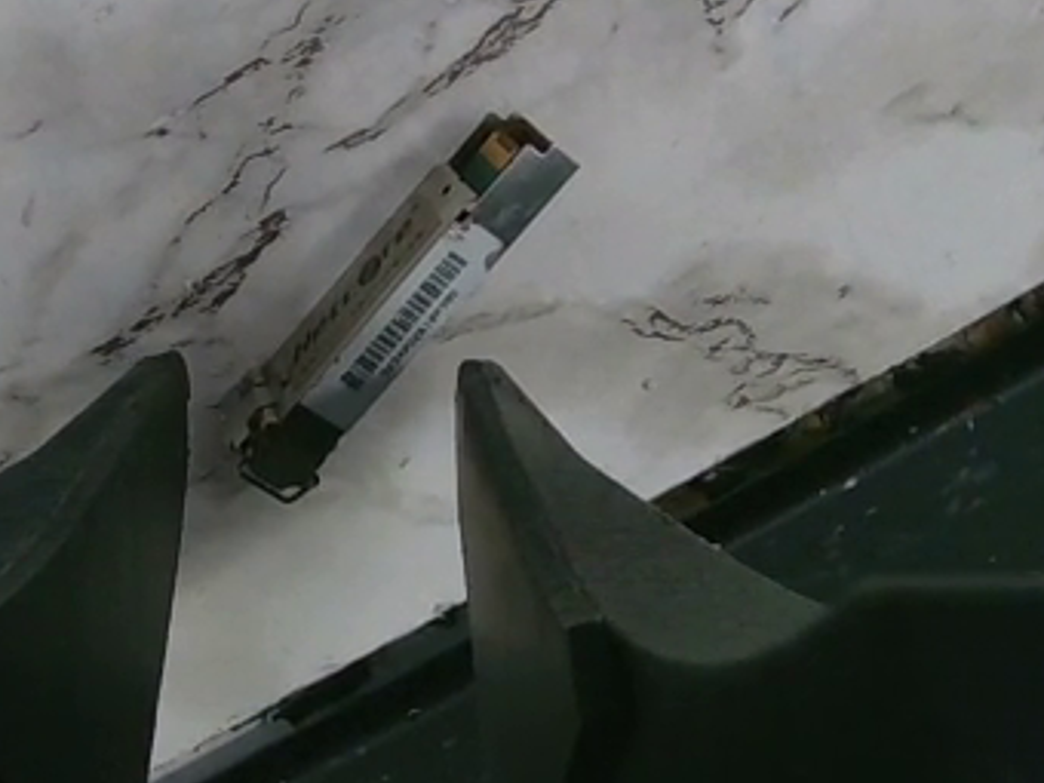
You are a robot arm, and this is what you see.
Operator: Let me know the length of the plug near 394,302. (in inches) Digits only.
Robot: 2.3
